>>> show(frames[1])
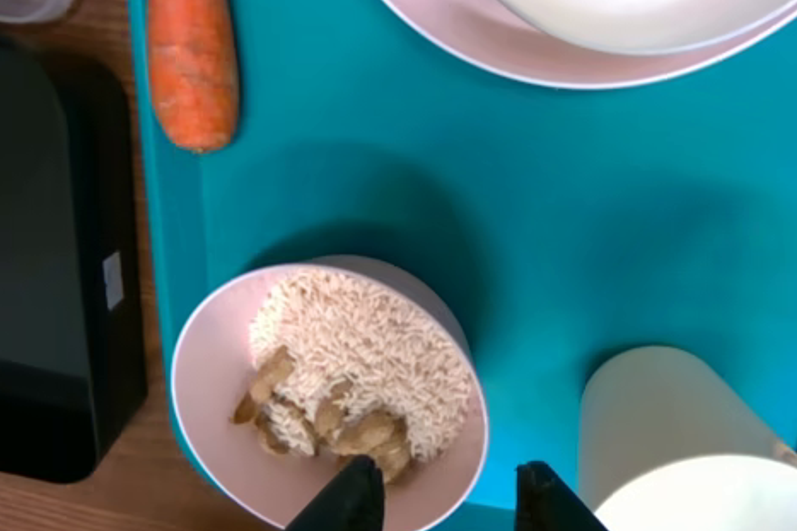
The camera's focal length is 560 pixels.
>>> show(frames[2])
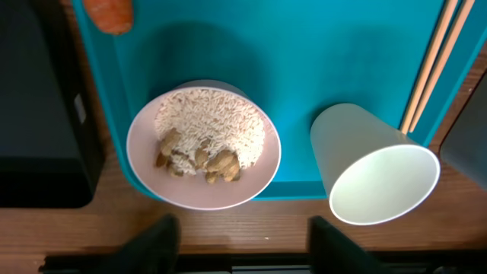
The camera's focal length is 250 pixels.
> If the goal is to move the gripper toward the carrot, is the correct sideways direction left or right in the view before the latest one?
left
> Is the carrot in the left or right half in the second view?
left
